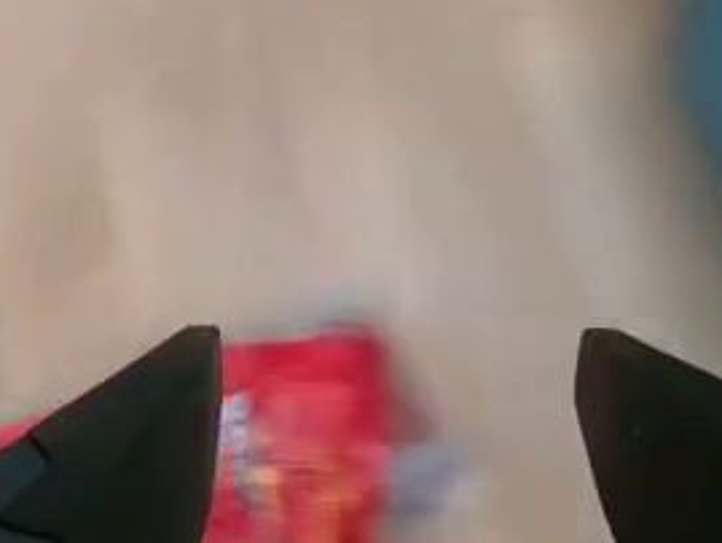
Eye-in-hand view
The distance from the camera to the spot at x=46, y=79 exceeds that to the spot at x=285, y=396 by 0.039 m.
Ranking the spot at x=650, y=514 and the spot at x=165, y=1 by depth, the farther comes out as the spot at x=165, y=1.
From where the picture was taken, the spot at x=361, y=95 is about 0.284 m away.
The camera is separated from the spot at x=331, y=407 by 0.251 m.
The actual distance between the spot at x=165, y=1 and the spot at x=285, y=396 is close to 0.144 m.
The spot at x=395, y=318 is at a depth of 0.270 m.
